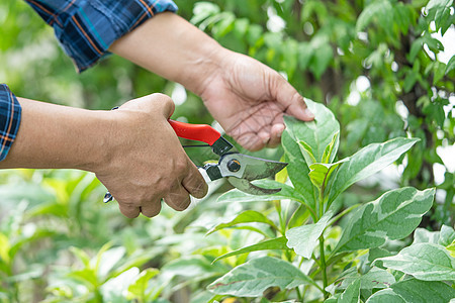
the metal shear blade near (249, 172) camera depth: 81.7 cm.
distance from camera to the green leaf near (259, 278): 77.7 cm.
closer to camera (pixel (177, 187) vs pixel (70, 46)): Pixel (177, 187).
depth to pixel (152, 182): 77.1 cm.
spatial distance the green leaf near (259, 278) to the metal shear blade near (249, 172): 11.5 cm.
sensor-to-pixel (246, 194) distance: 79.7 cm.
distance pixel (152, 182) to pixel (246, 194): 10.1 cm.
